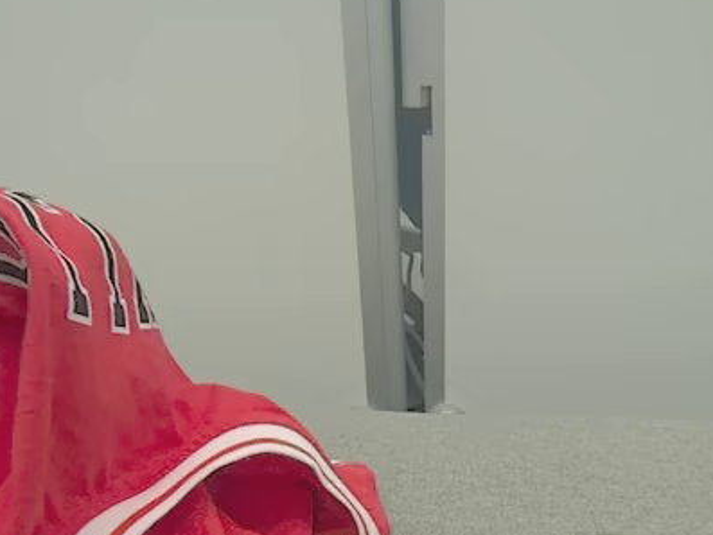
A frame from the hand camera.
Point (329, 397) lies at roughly 78.0 cm from the camera.
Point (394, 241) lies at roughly 74.0 cm from the camera.
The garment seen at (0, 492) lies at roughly 23.6 cm from the camera.
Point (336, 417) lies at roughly 45.5 cm from the camera.
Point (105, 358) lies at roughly 26.6 cm from the camera.
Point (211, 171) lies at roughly 73.8 cm from the camera.
